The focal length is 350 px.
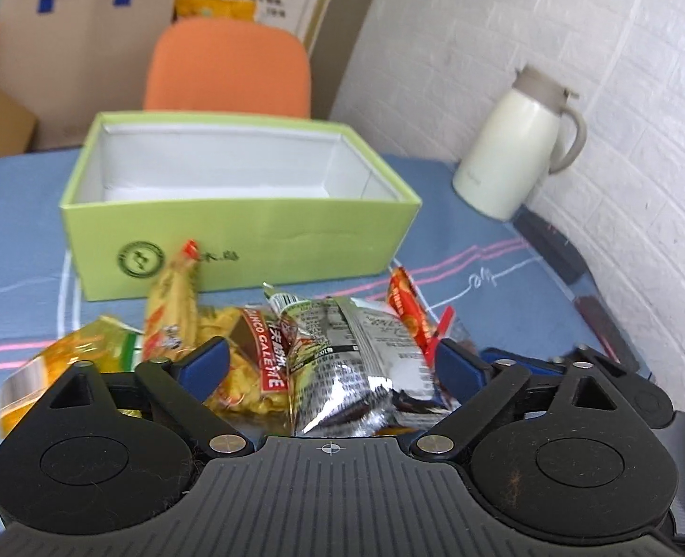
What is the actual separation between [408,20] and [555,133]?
57.5cm

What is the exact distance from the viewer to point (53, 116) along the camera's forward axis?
51.2 cm

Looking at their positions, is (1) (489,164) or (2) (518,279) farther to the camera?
(1) (489,164)

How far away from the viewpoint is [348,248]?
310 millimetres

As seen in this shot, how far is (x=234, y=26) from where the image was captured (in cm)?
55.7

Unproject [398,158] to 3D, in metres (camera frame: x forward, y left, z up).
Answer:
(0.606, -0.102, 0.216)

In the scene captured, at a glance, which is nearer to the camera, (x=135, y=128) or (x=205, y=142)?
(x=135, y=128)

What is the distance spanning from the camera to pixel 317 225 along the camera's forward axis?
27.5 centimetres

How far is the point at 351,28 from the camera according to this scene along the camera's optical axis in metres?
0.922

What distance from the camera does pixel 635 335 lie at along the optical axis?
1.452ft

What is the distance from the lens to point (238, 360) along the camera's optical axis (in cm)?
19.8

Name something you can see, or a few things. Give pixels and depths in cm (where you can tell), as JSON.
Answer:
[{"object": "brown paper bag", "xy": [78, 47], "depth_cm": 45.3}, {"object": "orange chair", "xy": [229, 66], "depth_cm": 59.3}, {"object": "dark phone", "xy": [598, 317], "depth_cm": 44.4}, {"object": "silver foil packet", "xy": [357, 369], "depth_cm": 17.5}, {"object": "red packet", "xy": [409, 317]}, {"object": "white thermos jug", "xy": [513, 156], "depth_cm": 49.3}]

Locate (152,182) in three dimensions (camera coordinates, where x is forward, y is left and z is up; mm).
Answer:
(336, 207, 103)

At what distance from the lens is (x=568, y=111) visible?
0.425m

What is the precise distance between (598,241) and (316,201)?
0.520 meters

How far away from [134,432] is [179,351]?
0.123 meters

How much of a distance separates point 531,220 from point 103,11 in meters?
0.940

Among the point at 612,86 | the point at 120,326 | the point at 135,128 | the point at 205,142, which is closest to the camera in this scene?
the point at 120,326
